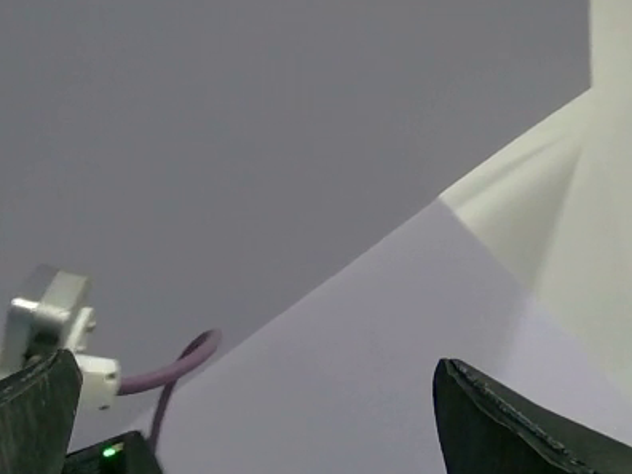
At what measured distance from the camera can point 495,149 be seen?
3.766ft

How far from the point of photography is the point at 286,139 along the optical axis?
2.931ft

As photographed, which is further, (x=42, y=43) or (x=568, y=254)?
(x=568, y=254)

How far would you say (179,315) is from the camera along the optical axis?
1016 mm

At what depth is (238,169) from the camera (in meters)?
0.88

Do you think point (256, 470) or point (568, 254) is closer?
point (256, 470)

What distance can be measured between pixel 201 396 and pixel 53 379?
1.05 meters

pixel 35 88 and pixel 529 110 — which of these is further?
pixel 529 110

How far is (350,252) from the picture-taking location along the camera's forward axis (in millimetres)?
1136

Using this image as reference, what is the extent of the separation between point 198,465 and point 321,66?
695 millimetres

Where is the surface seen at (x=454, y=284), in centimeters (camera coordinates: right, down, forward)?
(23.5, 8.4, 108.4)

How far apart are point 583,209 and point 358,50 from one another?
55.1 centimetres

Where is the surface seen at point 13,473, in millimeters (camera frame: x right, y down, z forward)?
(-56, 43, 108)

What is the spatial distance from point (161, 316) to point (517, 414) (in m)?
0.94

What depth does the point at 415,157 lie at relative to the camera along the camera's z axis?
1.05 meters

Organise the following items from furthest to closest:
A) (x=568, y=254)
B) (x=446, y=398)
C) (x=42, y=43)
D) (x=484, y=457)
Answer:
(x=568, y=254) > (x=42, y=43) > (x=446, y=398) > (x=484, y=457)

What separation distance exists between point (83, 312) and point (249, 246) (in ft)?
2.43

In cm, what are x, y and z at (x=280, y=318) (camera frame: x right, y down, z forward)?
(-6.8, 15.3, 116.3)

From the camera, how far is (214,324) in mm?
1081

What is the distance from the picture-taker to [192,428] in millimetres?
1104

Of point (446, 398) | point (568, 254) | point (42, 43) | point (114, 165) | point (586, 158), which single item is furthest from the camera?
point (586, 158)

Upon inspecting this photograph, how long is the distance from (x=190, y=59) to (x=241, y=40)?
6.7cm

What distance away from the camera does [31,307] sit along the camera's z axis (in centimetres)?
23.2
